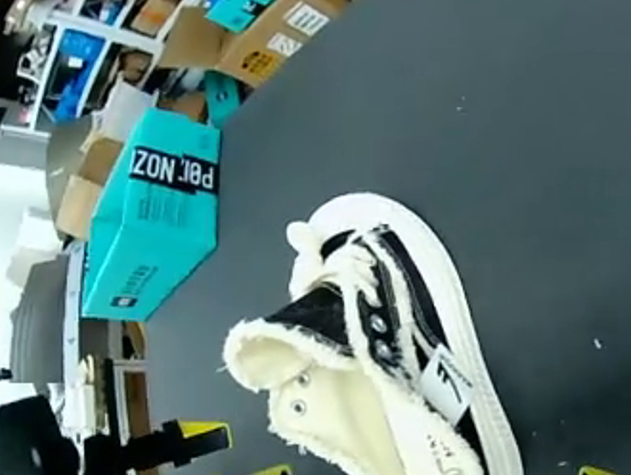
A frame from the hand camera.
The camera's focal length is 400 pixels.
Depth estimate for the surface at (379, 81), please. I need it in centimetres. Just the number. 38.5
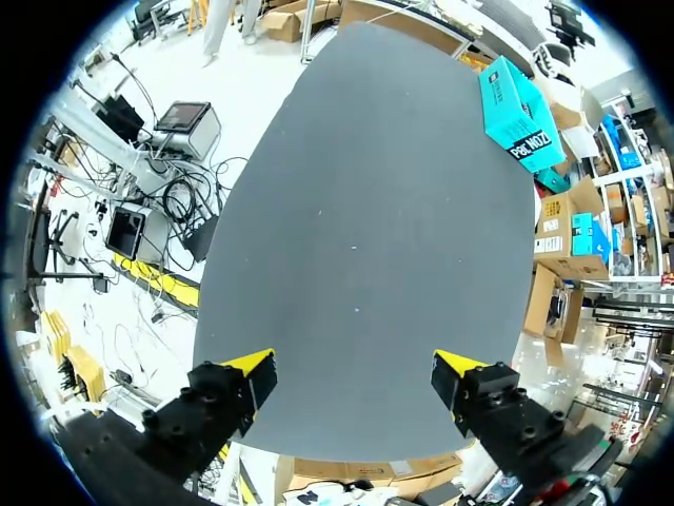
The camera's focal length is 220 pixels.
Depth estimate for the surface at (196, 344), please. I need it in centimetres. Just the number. 28.3
